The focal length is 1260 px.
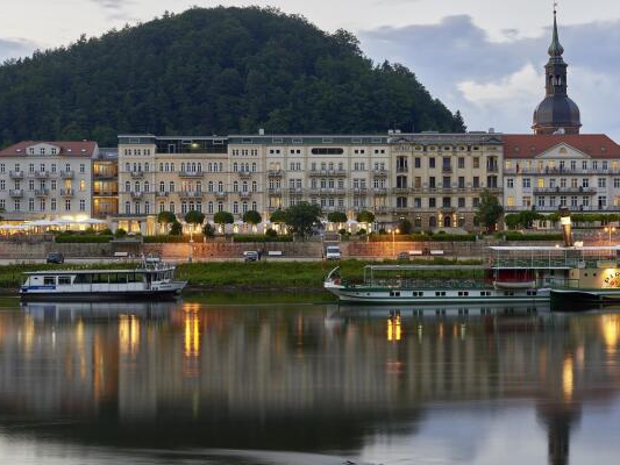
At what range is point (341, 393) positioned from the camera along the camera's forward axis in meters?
36.0

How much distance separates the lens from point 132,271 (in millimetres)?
69849

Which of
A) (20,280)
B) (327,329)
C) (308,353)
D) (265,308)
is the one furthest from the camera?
(20,280)

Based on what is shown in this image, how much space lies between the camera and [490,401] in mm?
34828

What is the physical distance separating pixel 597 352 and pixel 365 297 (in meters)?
21.9

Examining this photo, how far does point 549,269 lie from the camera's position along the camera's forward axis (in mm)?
66006

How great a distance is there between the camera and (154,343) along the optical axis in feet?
157

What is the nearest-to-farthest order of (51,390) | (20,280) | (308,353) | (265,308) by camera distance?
(51,390) < (308,353) < (265,308) < (20,280)

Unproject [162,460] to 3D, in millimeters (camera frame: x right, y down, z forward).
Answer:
(-3248, 5025, 27751)

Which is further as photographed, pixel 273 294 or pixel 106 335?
pixel 273 294

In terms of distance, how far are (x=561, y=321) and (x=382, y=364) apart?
16978 millimetres

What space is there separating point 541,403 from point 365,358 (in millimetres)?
9881

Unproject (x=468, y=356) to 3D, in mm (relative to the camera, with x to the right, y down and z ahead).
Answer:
(5509, 4314, 43855)

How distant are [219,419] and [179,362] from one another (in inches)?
410

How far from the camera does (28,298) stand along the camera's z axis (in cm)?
6890

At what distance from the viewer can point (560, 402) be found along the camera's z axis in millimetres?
34778

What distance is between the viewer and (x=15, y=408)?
34298 mm

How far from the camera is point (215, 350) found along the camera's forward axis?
45.3 metres

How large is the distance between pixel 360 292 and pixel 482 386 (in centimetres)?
2848

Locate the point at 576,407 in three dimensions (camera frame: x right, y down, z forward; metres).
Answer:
(7.22, 4.75, 34.12)

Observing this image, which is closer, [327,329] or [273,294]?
[327,329]

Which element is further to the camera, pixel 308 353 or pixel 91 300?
pixel 91 300

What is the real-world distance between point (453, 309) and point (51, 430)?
34520 mm
